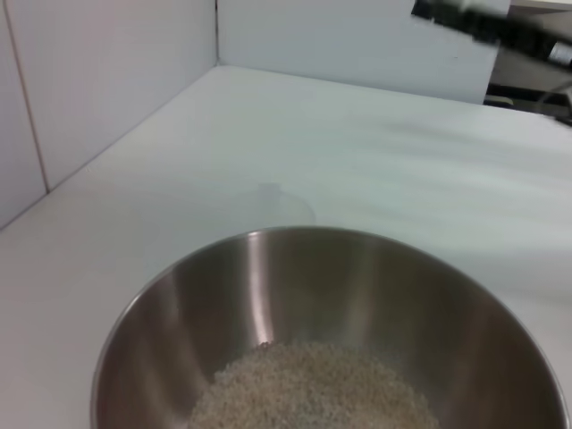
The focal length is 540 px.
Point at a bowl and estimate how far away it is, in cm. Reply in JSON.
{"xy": [269, 296], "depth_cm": 37.9}
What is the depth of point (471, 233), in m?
0.50
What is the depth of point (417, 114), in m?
0.71
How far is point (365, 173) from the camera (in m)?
0.59
